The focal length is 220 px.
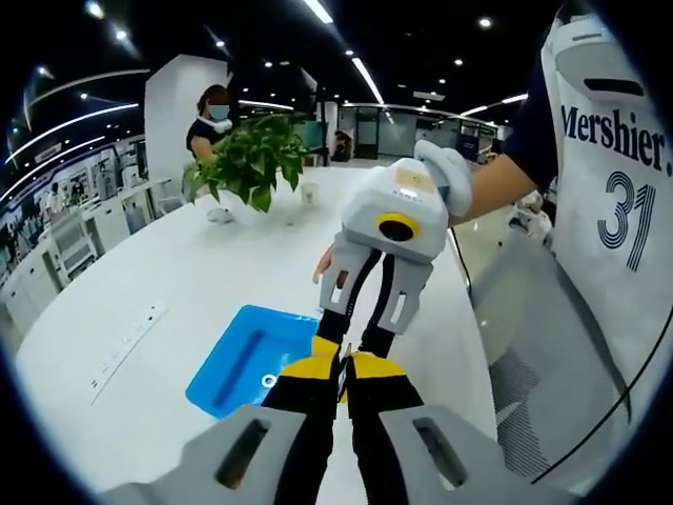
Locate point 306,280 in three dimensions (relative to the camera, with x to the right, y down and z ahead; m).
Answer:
(-0.066, 0.053, 0.440)

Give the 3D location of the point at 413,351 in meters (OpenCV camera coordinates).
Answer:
(0.108, 0.143, 0.290)

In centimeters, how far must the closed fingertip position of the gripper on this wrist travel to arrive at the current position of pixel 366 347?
4.4

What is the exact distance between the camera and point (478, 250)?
85.11 inches

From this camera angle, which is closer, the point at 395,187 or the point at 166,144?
the point at 395,187

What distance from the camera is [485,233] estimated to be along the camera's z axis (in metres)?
2.61

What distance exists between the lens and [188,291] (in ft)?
1.27

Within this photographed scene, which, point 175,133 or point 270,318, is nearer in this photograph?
point 270,318

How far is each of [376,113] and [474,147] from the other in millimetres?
2916

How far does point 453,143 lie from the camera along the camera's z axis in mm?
5141

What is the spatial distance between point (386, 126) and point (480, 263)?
16.320ft

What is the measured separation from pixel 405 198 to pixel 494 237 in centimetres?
315.4

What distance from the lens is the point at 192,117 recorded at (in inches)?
87.13

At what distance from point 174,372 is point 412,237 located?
1.171 feet

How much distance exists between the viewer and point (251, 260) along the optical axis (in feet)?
1.64

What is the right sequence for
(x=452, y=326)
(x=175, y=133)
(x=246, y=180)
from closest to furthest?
1. (x=452, y=326)
2. (x=246, y=180)
3. (x=175, y=133)

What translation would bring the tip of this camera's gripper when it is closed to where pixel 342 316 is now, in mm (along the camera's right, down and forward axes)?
(-2, -11, 48)

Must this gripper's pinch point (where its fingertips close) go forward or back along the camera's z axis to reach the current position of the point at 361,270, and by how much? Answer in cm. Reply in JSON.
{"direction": "forward", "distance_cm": 6.0}

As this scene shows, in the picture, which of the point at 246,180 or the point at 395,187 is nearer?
the point at 395,187

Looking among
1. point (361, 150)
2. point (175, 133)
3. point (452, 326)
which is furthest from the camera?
point (361, 150)

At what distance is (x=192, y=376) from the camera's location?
0.23 m

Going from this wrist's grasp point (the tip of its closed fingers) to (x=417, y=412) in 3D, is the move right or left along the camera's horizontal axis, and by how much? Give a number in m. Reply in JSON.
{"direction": "right", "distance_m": 0.021}

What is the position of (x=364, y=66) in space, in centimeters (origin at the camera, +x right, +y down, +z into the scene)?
(49.6, -375.2, 327.0)

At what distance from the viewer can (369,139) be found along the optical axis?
5.52 meters

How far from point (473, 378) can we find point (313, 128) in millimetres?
1875

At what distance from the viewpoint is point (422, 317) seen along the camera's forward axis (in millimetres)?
351

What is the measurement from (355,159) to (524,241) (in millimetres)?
5860
